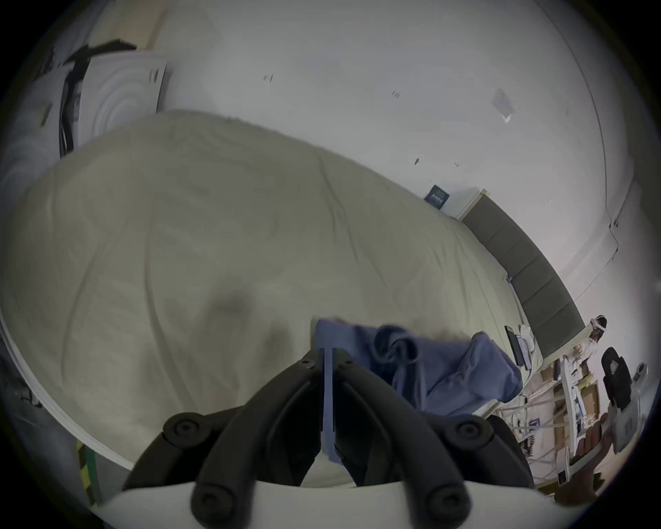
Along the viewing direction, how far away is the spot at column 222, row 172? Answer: approx. 28.3 cm
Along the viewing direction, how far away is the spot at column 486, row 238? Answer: approx. 102.2 cm
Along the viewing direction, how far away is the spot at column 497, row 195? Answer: approx. 114.1 cm
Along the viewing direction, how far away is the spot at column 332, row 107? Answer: approx. 80.9 cm
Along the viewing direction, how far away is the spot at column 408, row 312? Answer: approx. 28.1 cm
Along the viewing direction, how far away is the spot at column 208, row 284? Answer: approx. 16.8 cm
